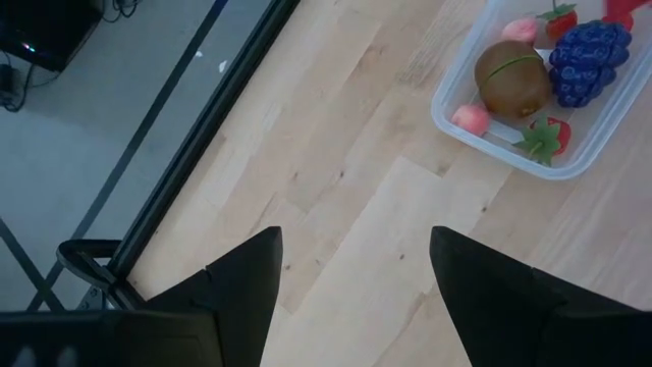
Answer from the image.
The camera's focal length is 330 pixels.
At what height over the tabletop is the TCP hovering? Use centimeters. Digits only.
21.2
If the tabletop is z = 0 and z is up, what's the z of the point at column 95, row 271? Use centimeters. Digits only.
2.7
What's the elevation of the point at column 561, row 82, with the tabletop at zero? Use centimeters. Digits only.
2.9
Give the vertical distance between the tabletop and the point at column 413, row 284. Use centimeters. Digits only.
0.0
